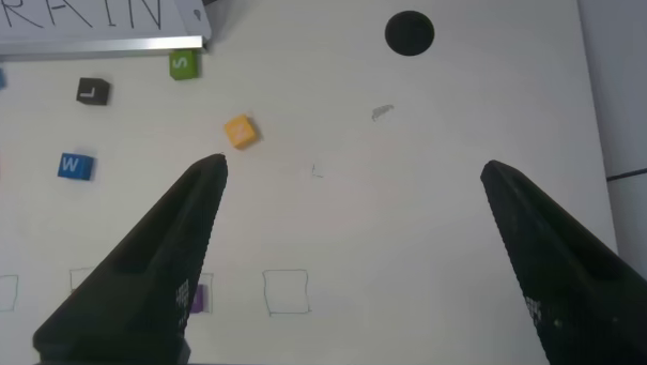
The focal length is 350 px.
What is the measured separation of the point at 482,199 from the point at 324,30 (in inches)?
10.80

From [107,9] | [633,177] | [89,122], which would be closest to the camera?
[633,177]

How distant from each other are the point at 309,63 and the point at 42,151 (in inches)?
13.91

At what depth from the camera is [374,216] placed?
1.286 feet

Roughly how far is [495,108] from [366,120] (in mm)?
150

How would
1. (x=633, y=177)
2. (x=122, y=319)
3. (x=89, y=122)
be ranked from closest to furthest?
(x=122, y=319) < (x=633, y=177) < (x=89, y=122)

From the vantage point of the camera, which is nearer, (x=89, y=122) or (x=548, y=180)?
(x=548, y=180)

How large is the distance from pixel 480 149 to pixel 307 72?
222 millimetres

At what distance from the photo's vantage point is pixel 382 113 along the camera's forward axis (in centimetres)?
40.7

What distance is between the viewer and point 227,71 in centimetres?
42.9

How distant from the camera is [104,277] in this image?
7.7cm

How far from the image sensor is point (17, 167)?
0.44m

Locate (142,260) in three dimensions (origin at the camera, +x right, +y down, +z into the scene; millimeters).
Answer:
(-43, 19, 82)

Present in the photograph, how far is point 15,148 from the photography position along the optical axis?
44.0 centimetres

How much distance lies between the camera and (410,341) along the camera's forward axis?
1.214ft

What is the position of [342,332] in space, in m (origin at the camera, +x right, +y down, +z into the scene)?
(0.021, 0.163, 0.377)

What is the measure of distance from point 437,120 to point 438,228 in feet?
0.41

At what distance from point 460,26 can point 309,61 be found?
18.6 centimetres

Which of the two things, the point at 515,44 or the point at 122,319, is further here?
the point at 515,44

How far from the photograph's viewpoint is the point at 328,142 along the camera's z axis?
408 millimetres

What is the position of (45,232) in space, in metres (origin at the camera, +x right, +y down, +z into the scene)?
(-0.338, 0.061, 0.421)

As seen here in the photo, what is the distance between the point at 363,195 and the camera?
1.300 feet

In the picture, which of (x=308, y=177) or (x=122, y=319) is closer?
(x=122, y=319)
